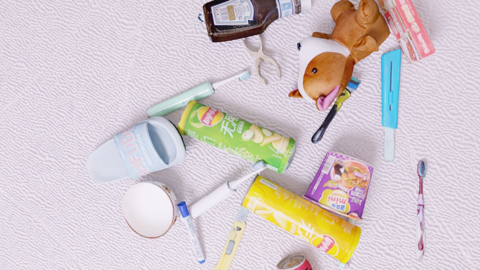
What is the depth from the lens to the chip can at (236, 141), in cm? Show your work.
Opposite edges: (182, 114), (293, 158)
Real span across the view ≈ 22.7 cm
Span in the image = √((293 - 182)² + (158 - 114)²) = 119 px
Focal length ≈ 340 px
Depth = focal length × real span / span in the image = 340 × 22.7 / 119 = 64.9 cm
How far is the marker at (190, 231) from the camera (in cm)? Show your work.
Opposite edges: (180, 202), (202, 263)
Real span across the view ≈ 13.0 cm
Span in the image = √((202 - 180)² + (263 - 202)²) = 65 px
Depth = focal length × real span / span in the image = 340 × 13.0 / 65 = 68.0 cm
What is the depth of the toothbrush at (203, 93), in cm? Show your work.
Opposite edges: (147, 114), (248, 71)
Real span across the view ≈ 21.8 cm
Span in the image = √((248 - 147)² + (114 - 71)²) = 110 px
Depth = focal length × real span / span in the image = 340 × 21.8 / 110 = 67.4 cm
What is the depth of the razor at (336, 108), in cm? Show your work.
Opposite edges: (356, 78), (312, 142)
Real span across the view ≈ 14.6 cm
Span in the image = √((356 - 312)² + (142 - 78)²) = 78 px
Depth = focal length × real span / span in the image = 340 × 14.6 / 78 = 63.6 cm
